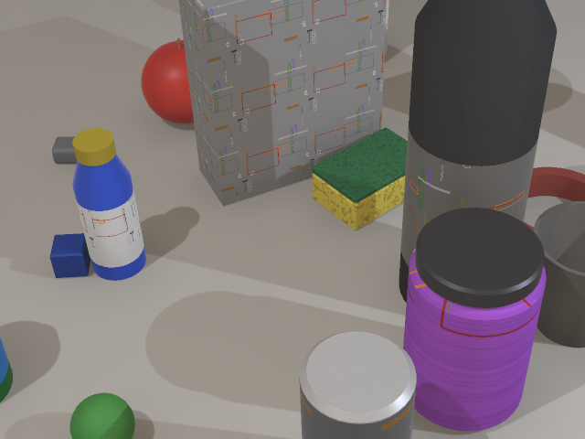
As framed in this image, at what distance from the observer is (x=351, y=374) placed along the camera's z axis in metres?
0.52

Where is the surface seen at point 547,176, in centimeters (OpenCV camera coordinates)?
(22.0, -3.7, 80.3)

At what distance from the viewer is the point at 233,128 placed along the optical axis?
772 mm

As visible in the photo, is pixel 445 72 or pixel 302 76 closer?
pixel 445 72

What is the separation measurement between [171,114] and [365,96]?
190 mm

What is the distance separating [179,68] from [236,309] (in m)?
0.26

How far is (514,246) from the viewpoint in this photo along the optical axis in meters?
0.57

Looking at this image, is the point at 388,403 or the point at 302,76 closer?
the point at 388,403

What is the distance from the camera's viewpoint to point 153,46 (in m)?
1.03

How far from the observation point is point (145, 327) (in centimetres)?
71.6

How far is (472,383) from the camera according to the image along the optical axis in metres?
0.59

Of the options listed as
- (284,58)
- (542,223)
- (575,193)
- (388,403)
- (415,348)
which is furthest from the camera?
(575,193)

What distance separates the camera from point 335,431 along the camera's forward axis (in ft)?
1.68

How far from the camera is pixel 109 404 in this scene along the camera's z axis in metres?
0.61

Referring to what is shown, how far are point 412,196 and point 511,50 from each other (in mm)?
141

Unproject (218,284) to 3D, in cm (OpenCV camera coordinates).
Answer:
(-6.0, 5.3, 74.8)

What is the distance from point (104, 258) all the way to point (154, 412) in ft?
0.47
